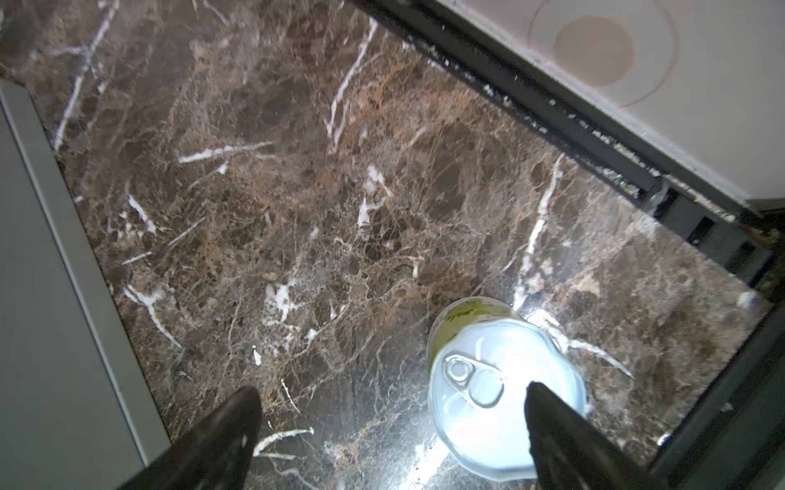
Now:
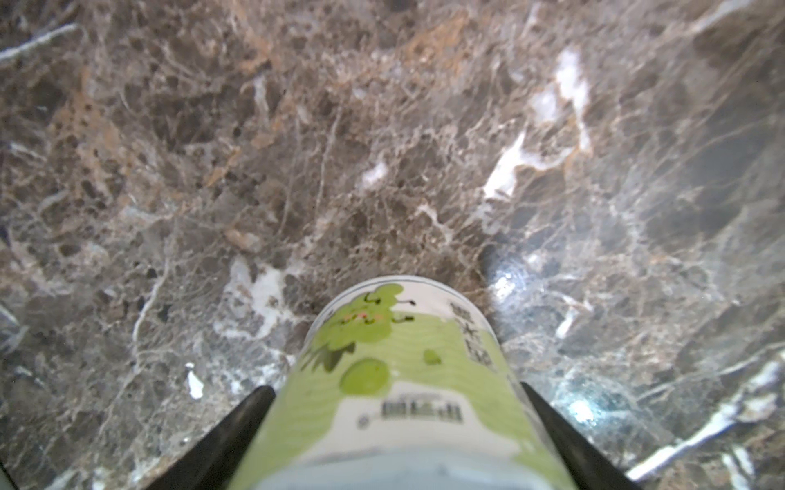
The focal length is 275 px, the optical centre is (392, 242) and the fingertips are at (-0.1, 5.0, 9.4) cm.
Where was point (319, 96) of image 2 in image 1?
[287, 211]
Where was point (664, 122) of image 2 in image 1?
[416, 175]
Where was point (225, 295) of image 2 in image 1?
[265, 304]
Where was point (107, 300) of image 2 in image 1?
[217, 323]
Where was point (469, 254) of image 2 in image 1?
[361, 251]
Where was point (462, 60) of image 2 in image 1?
[334, 182]
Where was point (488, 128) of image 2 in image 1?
[351, 200]
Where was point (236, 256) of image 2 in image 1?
[267, 284]
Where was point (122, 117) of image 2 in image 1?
[220, 243]
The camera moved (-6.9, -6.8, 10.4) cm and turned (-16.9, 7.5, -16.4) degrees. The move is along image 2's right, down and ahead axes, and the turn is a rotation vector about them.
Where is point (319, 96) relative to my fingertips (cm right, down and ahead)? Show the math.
Match in image 1: (287, 211)
Lens distortion: small
With the camera's turn undone = (287, 211) rotated by (16.9, -7.5, 16.4) degrees = (258, 79)
Parallax in x = 258 − 319 = -61 px
Pixels from centre = 258 − 392 = -134 px
Depth = (focal length × move right − pixels from centre × move ahead) / parallax = (275 × (-6.9) − (-134) × 10.4) / (-61) = (-1897.5 − (-1393.6)) / (-61) = -503.9 / (-61) = 8.3 cm
Right of the camera ≈ -2.2 cm
Down from the camera ≈ -4.2 cm
From the fingertips = (right, down, depth) − fingertips = (-2.2, -4.2, 8.3) − (-0.1, 5.0, 9.4) = (-2.1, -9.2, -1.1) cm
Would closing now pinch that exact spot? no
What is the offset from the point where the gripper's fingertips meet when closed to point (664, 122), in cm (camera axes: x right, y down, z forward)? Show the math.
Match in image 1: (416, 175)
Lens distortion: small
With the camera's turn undone = (416, 175) rotated by (16.9, -7.5, 16.4) degrees = (413, 87)
Parallax in x = 413 − 664 = -251 px
Pixels from centre = 413 − 392 = 21 px
Depth = (focal length × move right − pixels from centre × move ahead) / parallax = (275 × (-6.9) − 21 × 10.4) / (-251) = (-1897.5 − 218.4) / (-251) = -2115.9 / (-251) = 8.4 cm
Right of the camera ≈ 8.4 cm
Down from the camera ≈ -3.5 cm
From the fingertips = (right, down, depth) − fingertips = (8.4, -3.5, 8.4) − (-0.1, 5.0, 9.4) = (8.5, -8.5, -1.0) cm
Would closing now pinch that exact spot? no
